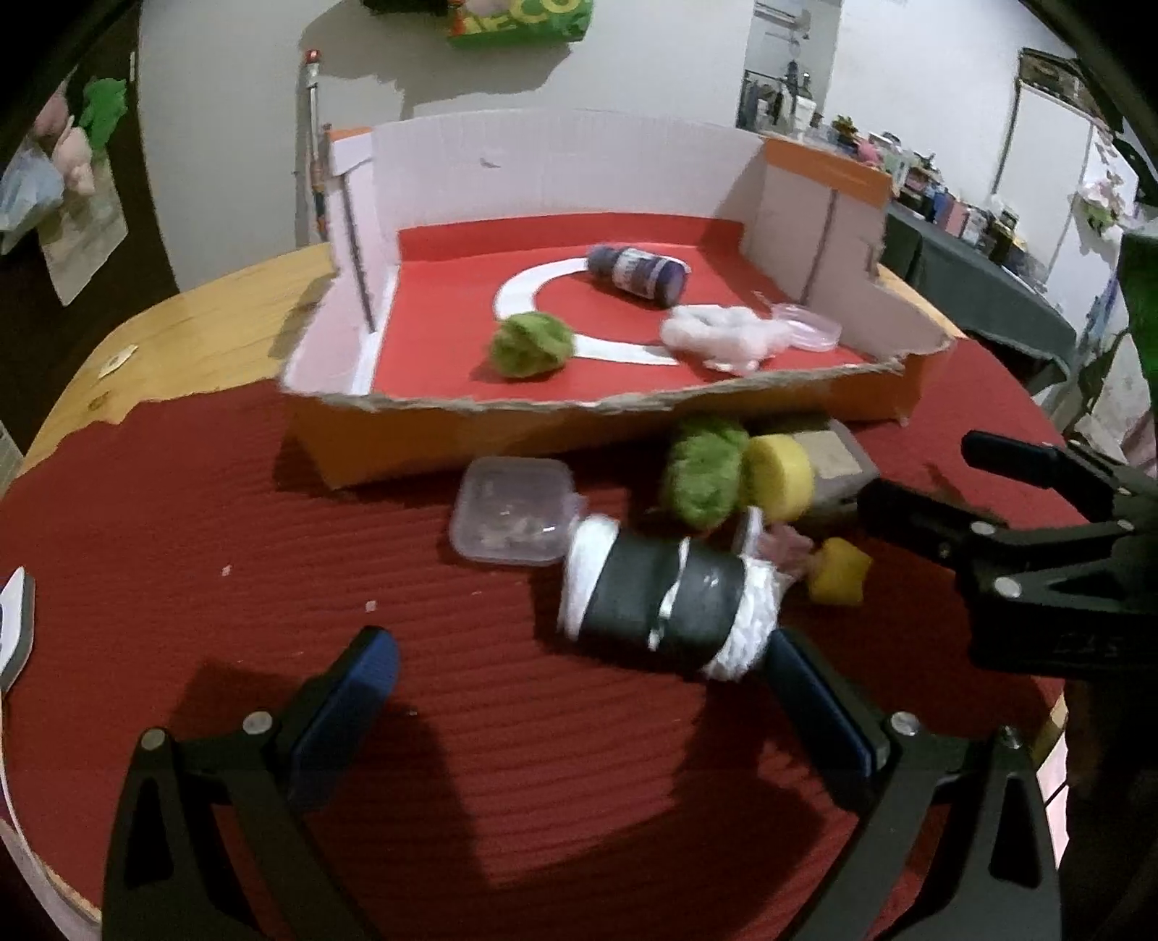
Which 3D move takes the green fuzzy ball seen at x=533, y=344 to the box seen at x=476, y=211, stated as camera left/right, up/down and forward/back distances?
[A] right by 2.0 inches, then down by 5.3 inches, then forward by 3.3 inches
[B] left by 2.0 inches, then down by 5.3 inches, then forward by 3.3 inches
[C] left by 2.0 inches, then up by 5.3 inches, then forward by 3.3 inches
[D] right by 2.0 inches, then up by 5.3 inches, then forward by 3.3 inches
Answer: [C]
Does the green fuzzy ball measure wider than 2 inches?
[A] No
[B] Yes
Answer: [A]
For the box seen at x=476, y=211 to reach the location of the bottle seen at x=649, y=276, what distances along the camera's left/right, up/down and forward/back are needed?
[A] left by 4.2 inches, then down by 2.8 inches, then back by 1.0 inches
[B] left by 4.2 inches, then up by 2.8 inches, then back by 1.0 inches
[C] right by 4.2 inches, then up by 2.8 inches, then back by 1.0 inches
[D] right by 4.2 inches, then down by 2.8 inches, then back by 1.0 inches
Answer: [D]
